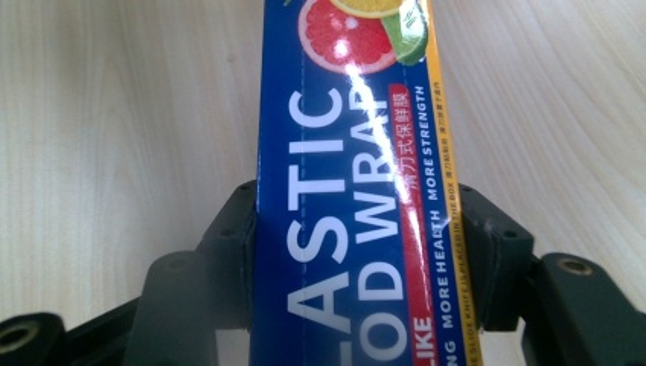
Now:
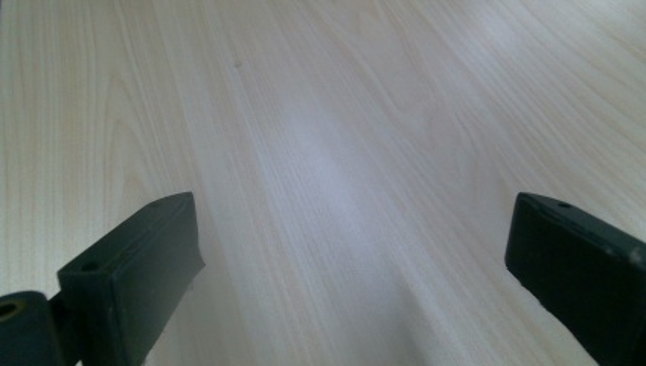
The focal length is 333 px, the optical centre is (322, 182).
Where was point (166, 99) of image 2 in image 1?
[158, 91]
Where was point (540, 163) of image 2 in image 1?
[507, 198]
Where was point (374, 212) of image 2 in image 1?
hidden
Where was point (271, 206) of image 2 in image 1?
hidden
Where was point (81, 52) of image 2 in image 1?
[78, 28]
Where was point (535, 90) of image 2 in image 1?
[523, 119]
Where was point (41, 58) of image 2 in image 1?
[39, 32]
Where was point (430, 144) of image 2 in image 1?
hidden
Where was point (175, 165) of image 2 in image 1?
[162, 162]
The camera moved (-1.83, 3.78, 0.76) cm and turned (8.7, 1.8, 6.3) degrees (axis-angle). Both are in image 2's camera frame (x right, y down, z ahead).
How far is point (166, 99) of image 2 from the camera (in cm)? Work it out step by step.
Match in image 1: (158, 91)
Lens distortion: small
Without the rotation = (158, 91) rotated by (-8.7, -1.8, -6.3) degrees = (143, 161)
Parallax in y = 161 - 99 = 62 px
Pixels from centre = 161 - 182 = -21 px
Depth = (focal length * move down - pixels from centre * move ahead) / parallax = (333 * 3.78 - (-21) * 0.76) / 62 = (1258.74 - (-15.96)) / 62 = 1274.7 / 62 = 20.6 cm
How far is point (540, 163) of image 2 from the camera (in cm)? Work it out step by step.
Match in image 1: (507, 198)
Lens distortion: small
Without the rotation = (507, 198) rotated by (-8.7, -1.8, -6.3) degrees = (499, 229)
Parallax in y = 229 - 163 = 66 px
Pixels from centre = 229 - 182 = 47 px
Depth = (focal length * move down - pixels from centre * move ahead) / parallax = (333 * 3.78 - 47 * 0.76) / 66 = (1258.74 - 35.72) / 66 = 1223.02 / 66 = 18.5 cm
